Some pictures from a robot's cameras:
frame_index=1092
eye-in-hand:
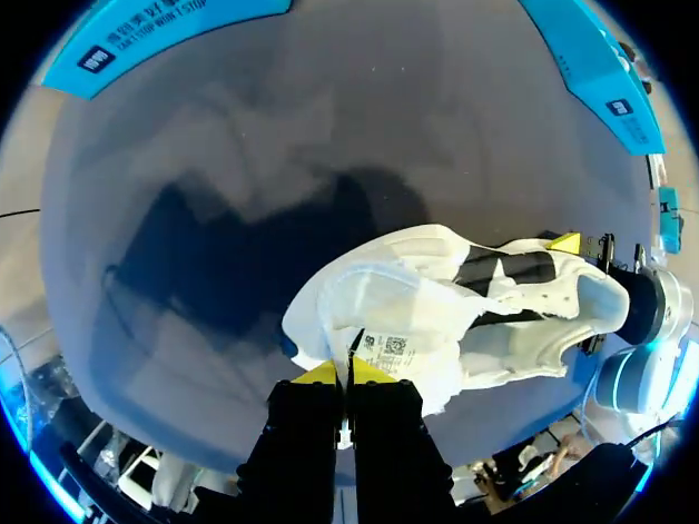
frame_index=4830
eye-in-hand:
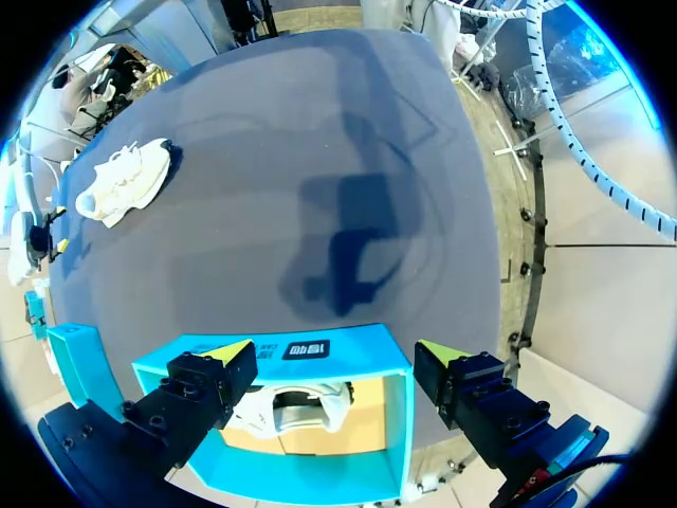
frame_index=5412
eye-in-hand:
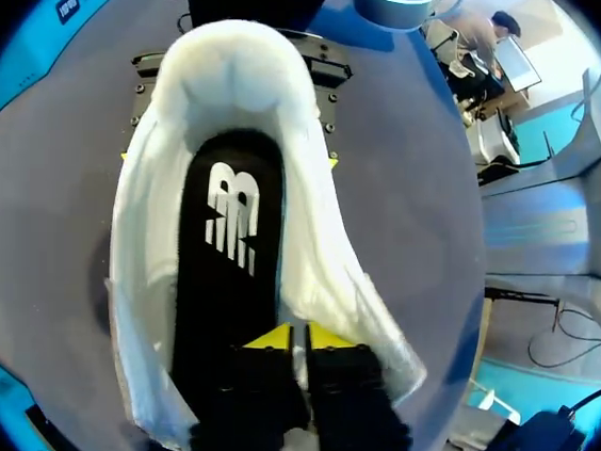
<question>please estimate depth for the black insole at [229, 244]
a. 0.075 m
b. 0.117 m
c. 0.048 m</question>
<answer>b</answer>
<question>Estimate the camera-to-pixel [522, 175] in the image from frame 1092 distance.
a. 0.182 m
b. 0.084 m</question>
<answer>a</answer>
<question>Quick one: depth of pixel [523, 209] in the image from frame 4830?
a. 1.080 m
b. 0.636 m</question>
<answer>a</answer>
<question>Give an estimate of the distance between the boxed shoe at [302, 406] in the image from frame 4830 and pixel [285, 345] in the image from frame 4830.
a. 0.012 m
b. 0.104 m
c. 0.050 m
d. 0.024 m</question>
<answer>b</answer>
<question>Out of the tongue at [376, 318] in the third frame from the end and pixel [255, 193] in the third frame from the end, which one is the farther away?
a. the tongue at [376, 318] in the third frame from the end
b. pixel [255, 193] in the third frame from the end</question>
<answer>b</answer>
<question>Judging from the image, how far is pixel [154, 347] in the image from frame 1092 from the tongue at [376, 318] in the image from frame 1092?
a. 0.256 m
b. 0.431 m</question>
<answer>a</answer>
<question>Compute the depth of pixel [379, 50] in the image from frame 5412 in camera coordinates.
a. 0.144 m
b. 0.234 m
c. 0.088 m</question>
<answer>b</answer>
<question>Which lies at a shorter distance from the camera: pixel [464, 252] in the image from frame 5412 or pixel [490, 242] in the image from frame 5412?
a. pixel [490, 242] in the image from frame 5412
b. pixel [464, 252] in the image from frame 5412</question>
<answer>b</answer>
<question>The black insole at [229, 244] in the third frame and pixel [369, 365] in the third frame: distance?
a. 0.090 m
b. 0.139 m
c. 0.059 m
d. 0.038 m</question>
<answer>a</answer>
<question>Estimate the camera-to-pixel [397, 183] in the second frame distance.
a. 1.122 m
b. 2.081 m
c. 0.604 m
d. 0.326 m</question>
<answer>d</answer>
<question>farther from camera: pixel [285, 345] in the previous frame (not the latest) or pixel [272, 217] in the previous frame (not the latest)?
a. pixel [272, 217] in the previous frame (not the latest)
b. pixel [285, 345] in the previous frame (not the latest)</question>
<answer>a</answer>
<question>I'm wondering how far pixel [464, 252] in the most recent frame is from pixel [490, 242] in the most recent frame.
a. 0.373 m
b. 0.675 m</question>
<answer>a</answer>
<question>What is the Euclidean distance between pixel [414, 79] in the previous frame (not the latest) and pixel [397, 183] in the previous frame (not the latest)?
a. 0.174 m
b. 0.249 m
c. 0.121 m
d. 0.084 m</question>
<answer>b</answer>
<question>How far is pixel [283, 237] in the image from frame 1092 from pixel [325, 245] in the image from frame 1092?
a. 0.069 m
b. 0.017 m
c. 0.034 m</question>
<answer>c</answer>
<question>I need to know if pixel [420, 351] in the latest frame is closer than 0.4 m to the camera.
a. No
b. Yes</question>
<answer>b</answer>
